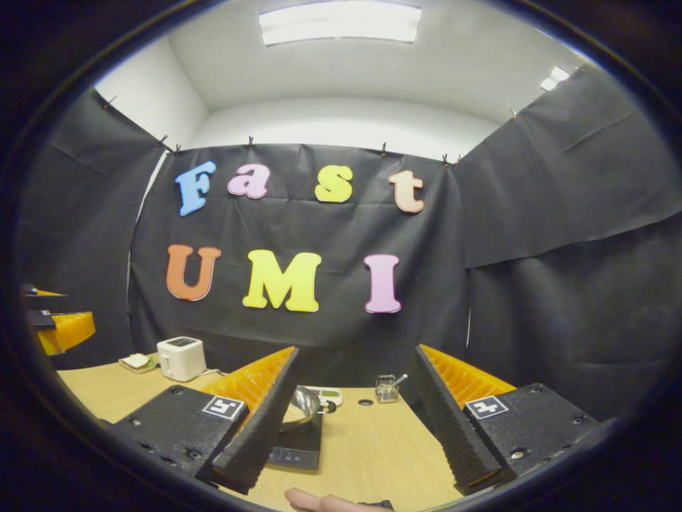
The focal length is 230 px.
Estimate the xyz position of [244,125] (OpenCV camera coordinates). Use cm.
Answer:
(-87.1, -130.8, 157.7)

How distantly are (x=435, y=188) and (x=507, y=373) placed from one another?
1130 mm

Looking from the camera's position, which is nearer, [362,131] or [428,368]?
[428,368]

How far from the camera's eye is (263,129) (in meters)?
1.573

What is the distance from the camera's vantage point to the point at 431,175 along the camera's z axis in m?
1.236

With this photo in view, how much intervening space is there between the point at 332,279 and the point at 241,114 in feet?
6.441

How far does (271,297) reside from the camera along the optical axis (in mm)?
1030

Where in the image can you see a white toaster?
(180, 358)

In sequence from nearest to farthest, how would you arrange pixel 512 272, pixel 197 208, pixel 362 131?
pixel 512 272, pixel 197 208, pixel 362 131

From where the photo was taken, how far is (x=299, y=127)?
158.0 cm

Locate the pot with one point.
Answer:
(302, 407)

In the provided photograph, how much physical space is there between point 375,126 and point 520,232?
152.3 centimetres

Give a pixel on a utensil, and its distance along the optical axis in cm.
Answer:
(384, 387), 65.4 cm

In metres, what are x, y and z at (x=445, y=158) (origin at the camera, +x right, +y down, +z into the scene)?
(0.684, -0.739, 1.279)

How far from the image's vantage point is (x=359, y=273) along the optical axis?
106.9 centimetres

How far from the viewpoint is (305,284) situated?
1.059 metres

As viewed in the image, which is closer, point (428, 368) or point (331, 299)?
point (428, 368)

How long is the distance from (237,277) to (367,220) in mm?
725

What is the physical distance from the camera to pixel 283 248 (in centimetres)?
110.5

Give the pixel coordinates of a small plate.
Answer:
[137, 363]

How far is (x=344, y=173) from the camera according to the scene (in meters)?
1.256
